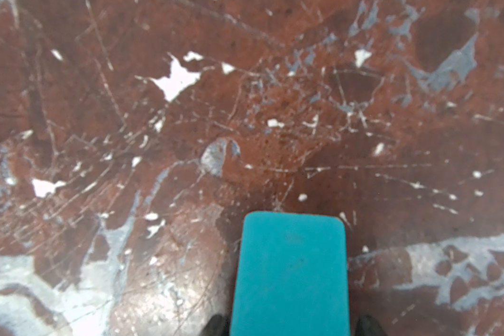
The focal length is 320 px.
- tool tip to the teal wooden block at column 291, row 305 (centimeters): 1.9
